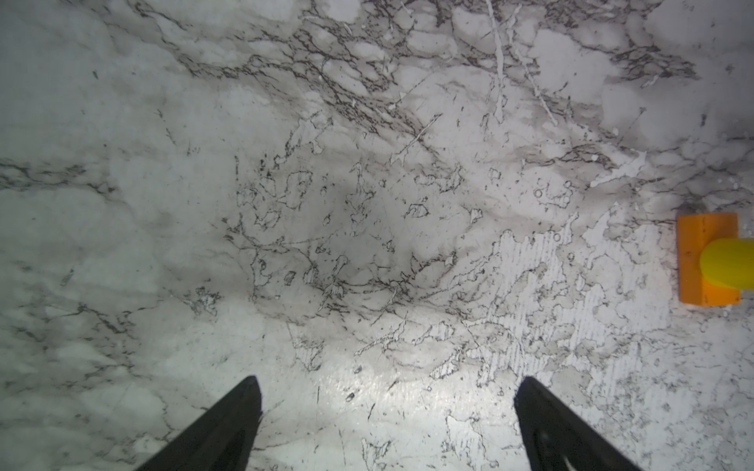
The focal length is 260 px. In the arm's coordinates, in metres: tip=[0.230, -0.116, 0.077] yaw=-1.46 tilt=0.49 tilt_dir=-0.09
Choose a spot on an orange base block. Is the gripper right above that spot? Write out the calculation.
Orange base block: at (700, 228)
Going straight down, the gripper lands at: (373, 328)
Offset right in the image ≈ 0.216 m
Offset up in the image ≈ 0.060 m
Image right, in the arm's axes = (cos(yaw), sin(yaw)) = (cos(-1.46), sin(-1.46)) = (0.111, -0.994)
Image up, in the arm's axes = (-sin(yaw), cos(yaw)) = (0.994, 0.111)
Move = offset right × image right + offset up × image up = 0.216 × (0.111, -0.994) + 0.060 × (0.994, 0.111) = (0.084, -0.208) m
Target = tip + move = (0.230, -0.116) + (0.084, -0.208) = (0.314, -0.324) m
Length of the move = √(0.084² + (-0.208)²) = 0.224 m
Lined up (within 0.02 m)? 0.224 ≥ 0.02, so no
